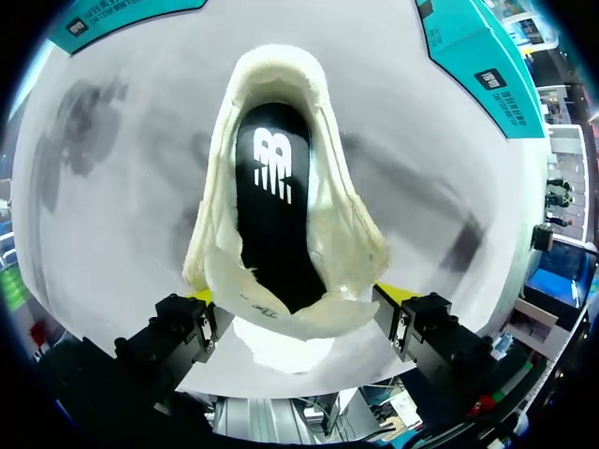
- viewer distance to point [186, 111]: 15.9 centimetres
- dist the black insole near [272, 225] to point [463, 217]: 31.6 centimetres
- the black insole near [272, 225] depth: 15.7 centimetres
- distance camera to point [413, 265]: 24.4 centimetres
- depth gap point [463, 217] vs point [393, 193]: 4.0 centimetres
- point [299, 380] depth from viewpoint: 23.8 centimetres
